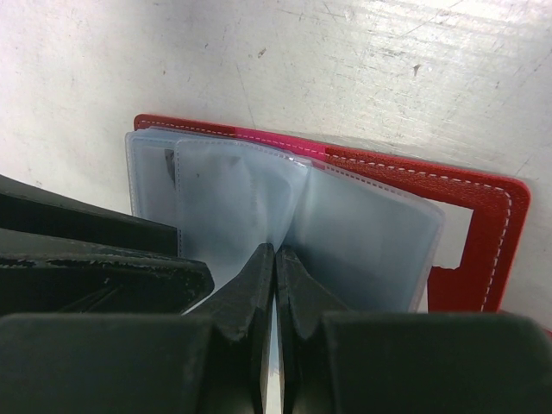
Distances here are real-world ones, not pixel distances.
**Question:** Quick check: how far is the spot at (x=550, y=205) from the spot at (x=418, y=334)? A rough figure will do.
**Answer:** Close to 9 cm.

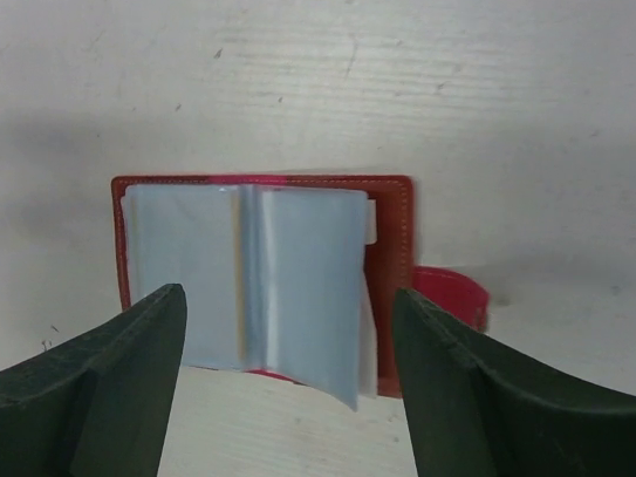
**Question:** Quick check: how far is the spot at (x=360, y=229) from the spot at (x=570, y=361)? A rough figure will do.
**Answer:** Close to 11 cm.

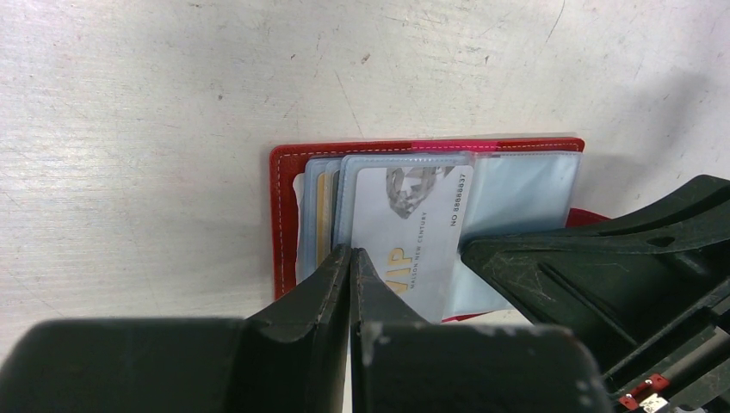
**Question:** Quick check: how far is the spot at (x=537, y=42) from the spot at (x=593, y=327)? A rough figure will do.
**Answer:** Close to 13 cm.

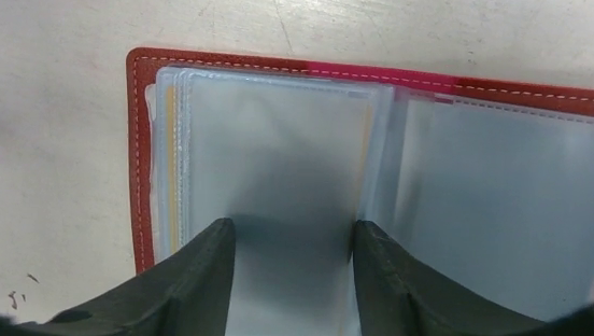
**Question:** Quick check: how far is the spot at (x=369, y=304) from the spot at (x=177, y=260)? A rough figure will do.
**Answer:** Close to 4 cm.

